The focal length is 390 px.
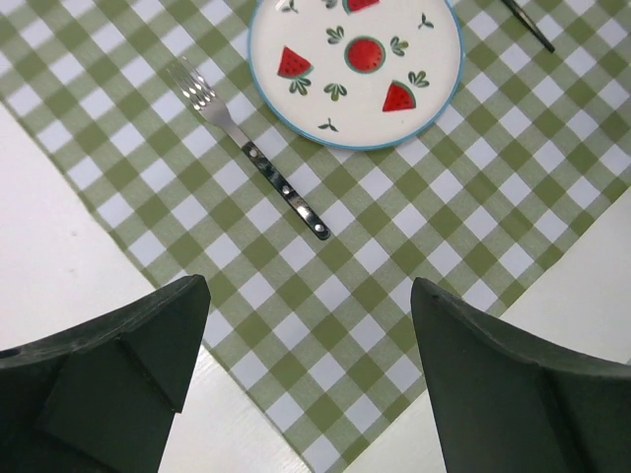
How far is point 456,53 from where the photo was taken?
37.3 cm

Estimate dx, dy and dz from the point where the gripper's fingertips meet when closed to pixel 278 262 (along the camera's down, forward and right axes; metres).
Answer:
(0.004, 0.205, -0.033)

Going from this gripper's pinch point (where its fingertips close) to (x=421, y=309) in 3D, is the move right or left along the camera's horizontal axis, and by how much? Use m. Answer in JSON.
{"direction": "right", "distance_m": 0.039}

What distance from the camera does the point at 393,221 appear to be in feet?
1.195

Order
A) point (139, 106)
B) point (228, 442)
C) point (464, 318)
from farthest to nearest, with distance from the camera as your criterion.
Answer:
point (139, 106), point (228, 442), point (464, 318)

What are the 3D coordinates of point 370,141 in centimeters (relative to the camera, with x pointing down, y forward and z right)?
(-9.2, 36.0, 4.7)

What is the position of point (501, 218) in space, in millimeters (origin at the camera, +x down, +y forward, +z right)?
(-21, 368, 174)

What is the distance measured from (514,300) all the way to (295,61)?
308 mm

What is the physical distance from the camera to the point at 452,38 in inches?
14.79

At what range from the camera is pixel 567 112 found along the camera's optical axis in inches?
15.15

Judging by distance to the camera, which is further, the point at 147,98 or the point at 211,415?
the point at 147,98

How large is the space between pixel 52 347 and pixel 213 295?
27.7cm

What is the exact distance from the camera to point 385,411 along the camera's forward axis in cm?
34.0

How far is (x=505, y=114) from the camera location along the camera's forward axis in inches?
15.06

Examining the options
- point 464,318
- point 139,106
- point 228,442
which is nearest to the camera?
point 464,318

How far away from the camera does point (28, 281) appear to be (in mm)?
345

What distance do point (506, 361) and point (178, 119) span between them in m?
0.370

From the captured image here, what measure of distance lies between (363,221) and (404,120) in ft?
0.342

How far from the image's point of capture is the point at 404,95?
37.3cm

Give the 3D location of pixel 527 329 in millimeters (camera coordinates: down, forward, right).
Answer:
(83, 354, 193)

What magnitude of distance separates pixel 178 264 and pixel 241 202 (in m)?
0.080

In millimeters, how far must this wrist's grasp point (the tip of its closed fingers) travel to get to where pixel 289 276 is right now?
206

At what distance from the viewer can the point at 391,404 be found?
1.118ft

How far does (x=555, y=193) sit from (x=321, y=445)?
0.323 metres

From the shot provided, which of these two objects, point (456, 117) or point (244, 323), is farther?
point (456, 117)

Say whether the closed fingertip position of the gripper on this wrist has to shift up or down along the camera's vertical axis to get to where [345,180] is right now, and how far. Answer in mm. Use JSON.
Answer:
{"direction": "up", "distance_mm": 73}
